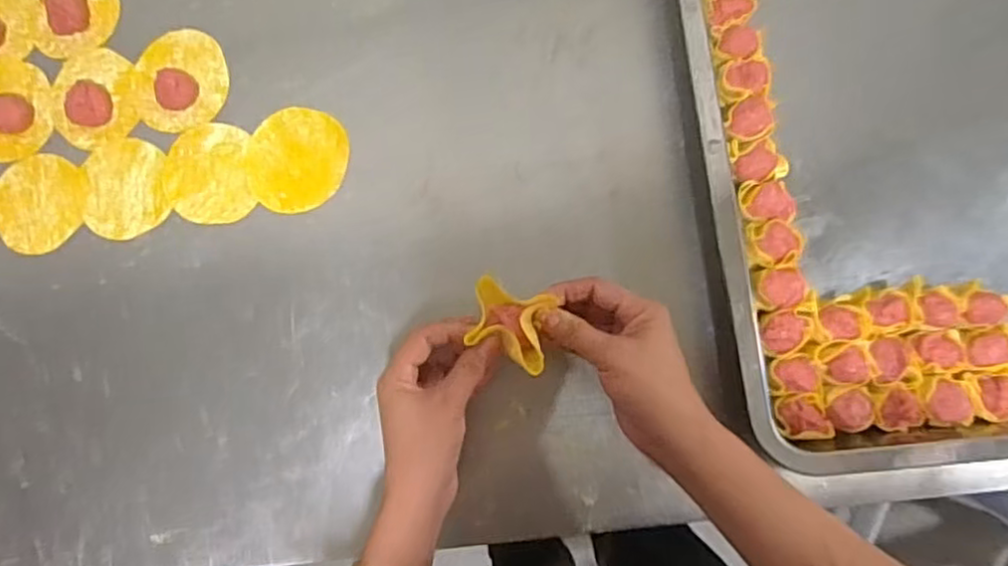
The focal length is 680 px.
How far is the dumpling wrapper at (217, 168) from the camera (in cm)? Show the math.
Endpoints: (211, 122), (211, 226)
Physical span ≈ 8.4 cm
Apparent span = 226 − 122 = 104 px
Distance from the camera = focal length × physical span ÷ apparent span = 680 × 8.4 ÷ 104 = 54.9 cm
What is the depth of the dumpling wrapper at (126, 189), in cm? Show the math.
Endpoints: (127, 137), (126, 241)
Physical span ≈ 8.5 cm
Apparent span = √((127 − 126)² + (241 − 137)²) = 104 px
Distance from the camera = focal length × physical span ÷ apparent span = 680 × 8.5 ÷ 104 = 55.6 cm
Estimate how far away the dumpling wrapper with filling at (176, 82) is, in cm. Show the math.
Endpoints: (181, 29), (181, 134)
Physical span ≈ 8.6 cm
Apparent span = 134 − 29 = 105 px
Distance from the camera = focal length × physical span ÷ apparent span = 680 × 8.6 ÷ 105 = 55.7 cm
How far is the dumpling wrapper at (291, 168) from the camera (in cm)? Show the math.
Endpoints: (298, 107), (298, 215)
Physical span ≈ 8.6 cm
Apparent span = 215 − 107 = 108 px
Distance from the camera = focal length × physical span ÷ apparent span = 680 × 8.6 ÷ 108 = 54.1 cm
